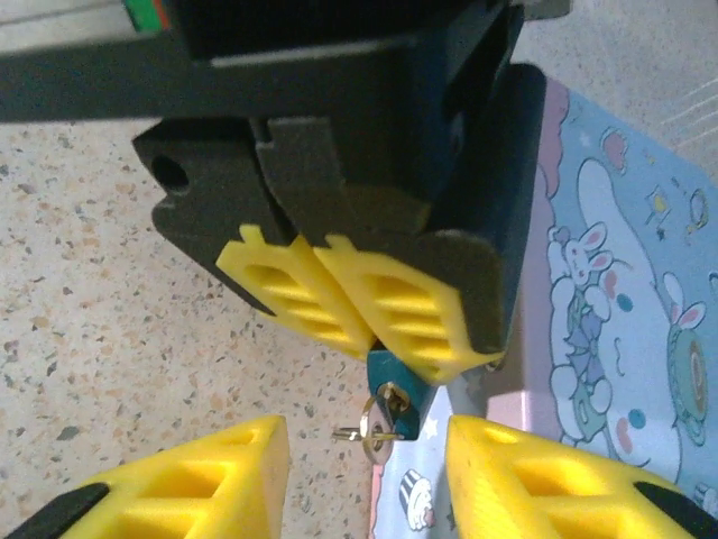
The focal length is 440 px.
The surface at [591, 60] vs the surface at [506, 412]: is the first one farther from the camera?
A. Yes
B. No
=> A.
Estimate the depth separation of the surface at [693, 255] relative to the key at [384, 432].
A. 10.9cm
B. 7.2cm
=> B.
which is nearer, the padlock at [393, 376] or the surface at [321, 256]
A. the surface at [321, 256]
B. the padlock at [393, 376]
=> A.
